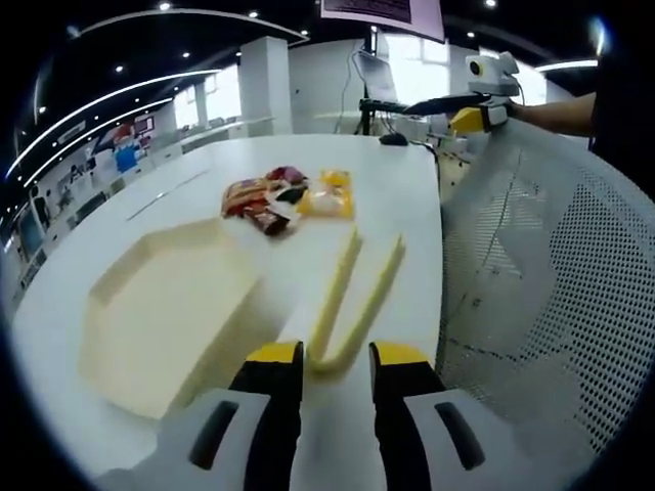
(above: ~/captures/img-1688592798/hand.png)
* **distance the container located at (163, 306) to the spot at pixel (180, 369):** 68 millimetres
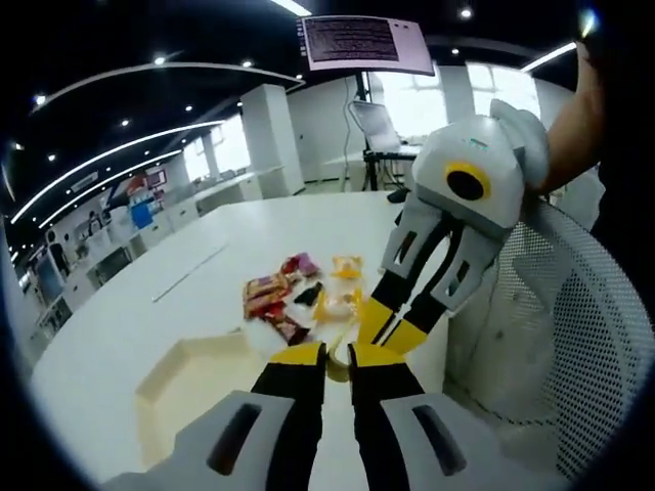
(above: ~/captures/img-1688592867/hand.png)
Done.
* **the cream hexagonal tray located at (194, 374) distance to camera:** 198 millimetres
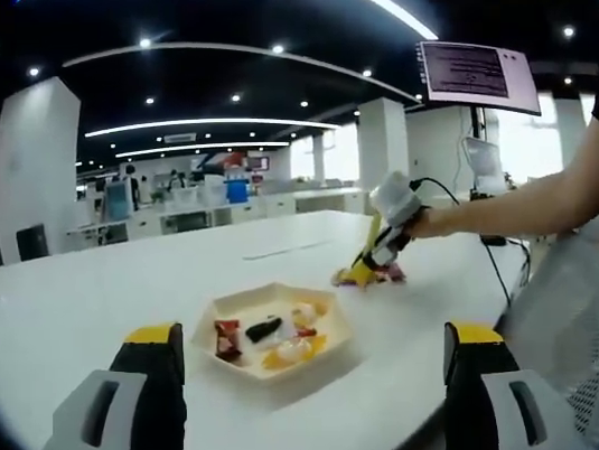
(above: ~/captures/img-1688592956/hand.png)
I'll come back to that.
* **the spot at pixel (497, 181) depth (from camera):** 808 millimetres
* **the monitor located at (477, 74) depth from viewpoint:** 638 millimetres
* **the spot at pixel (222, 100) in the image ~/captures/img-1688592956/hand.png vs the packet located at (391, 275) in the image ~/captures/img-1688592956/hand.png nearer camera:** The packet located at (391, 275) in the image ~/captures/img-1688592956/hand.png
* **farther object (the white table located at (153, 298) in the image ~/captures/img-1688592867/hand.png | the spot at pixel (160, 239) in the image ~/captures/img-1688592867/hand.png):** The spot at pixel (160, 239) in the image ~/captures/img-1688592867/hand.png
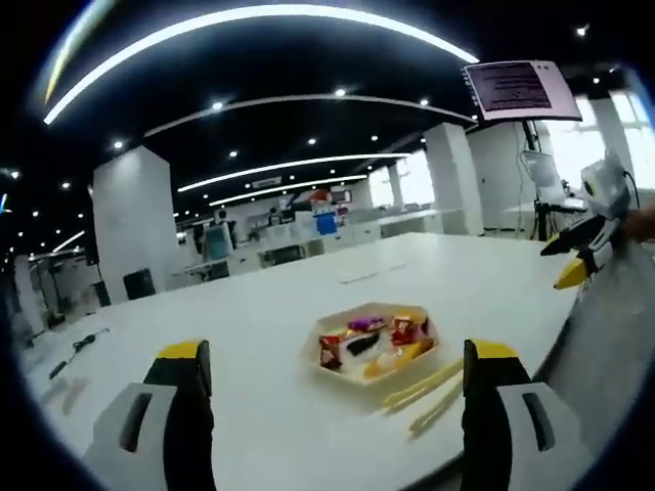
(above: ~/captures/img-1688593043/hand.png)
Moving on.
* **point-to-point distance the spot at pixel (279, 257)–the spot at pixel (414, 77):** 3481 millimetres
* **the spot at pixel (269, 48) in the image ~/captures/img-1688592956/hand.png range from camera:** 2351 millimetres
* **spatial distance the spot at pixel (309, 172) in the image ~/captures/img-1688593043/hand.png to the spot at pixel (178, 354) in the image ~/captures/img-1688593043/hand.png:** 5428 millimetres
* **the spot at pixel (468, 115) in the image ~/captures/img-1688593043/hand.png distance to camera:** 3248 millimetres
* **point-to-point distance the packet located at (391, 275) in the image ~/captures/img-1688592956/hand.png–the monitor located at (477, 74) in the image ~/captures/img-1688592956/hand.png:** 957 millimetres
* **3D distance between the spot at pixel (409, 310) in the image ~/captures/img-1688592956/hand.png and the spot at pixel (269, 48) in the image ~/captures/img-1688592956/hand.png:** 3143 millimetres
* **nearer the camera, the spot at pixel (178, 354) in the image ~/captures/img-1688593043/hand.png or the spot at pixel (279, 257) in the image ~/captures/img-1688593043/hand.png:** The spot at pixel (178, 354) in the image ~/captures/img-1688593043/hand.png
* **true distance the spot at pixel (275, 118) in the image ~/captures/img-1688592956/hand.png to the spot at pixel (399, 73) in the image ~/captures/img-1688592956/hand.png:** 3090 millimetres
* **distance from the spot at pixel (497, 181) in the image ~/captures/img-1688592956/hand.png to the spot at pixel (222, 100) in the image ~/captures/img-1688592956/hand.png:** 4482 millimetres
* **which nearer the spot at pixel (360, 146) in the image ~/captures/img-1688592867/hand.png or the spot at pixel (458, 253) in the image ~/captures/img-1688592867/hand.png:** The spot at pixel (458, 253) in the image ~/captures/img-1688592867/hand.png
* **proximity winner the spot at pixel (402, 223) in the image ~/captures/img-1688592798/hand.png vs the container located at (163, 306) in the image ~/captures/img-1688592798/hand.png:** The container located at (163, 306) in the image ~/captures/img-1688592798/hand.png
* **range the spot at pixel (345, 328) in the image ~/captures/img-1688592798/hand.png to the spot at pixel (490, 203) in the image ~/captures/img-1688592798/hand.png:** 209 millimetres
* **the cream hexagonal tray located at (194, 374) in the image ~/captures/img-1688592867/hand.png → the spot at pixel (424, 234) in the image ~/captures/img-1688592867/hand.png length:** 301 millimetres
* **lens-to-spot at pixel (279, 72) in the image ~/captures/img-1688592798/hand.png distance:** 3023 millimetres
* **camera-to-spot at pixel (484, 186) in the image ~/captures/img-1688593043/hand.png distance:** 3908 millimetres
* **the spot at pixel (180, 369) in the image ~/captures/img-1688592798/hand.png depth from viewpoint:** 101 millimetres
